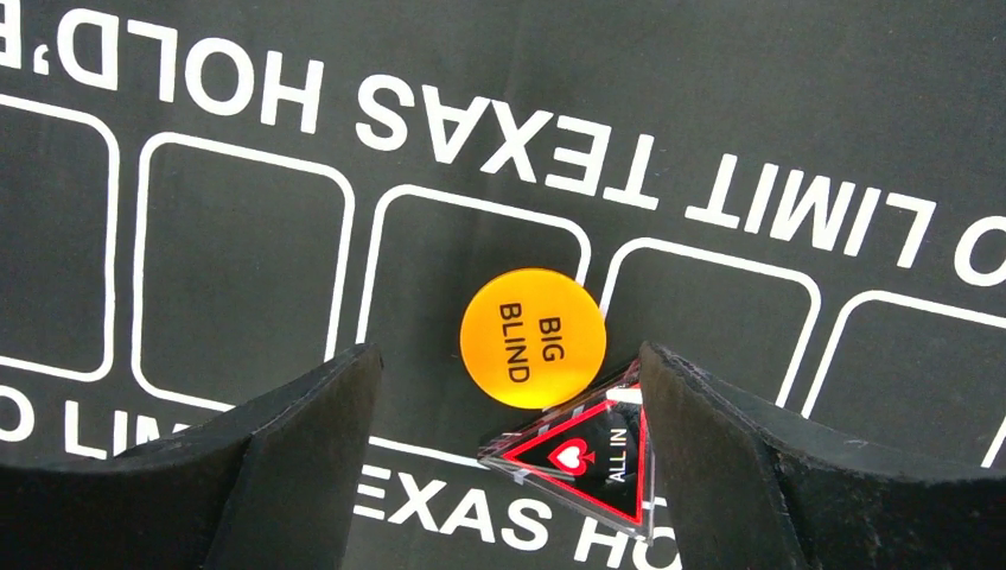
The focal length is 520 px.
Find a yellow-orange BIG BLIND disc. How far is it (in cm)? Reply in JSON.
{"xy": [533, 323], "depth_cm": 17.1}
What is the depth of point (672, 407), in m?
0.119
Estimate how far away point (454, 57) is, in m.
0.156
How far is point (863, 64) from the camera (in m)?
0.153
